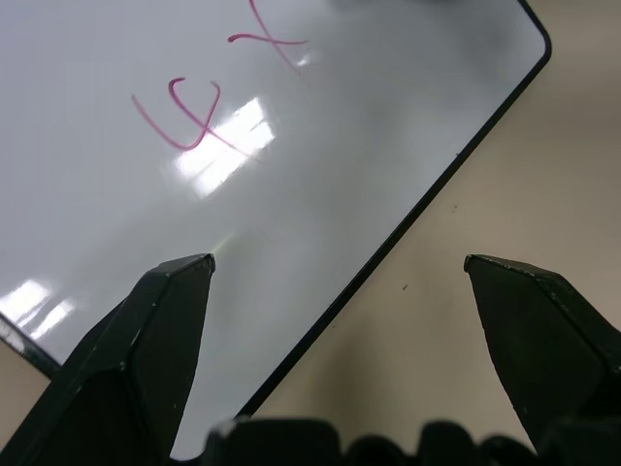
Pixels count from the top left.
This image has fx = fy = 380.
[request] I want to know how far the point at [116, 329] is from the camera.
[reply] 2.5 in
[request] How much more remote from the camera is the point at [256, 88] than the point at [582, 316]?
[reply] 3.7 in
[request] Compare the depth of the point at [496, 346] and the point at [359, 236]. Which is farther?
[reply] the point at [359, 236]
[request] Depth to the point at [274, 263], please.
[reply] 5.9 in
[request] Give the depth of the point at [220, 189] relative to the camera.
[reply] 5.9 in
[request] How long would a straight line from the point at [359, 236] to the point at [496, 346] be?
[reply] 3.4 in
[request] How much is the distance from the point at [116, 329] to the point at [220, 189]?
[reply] 3.6 in
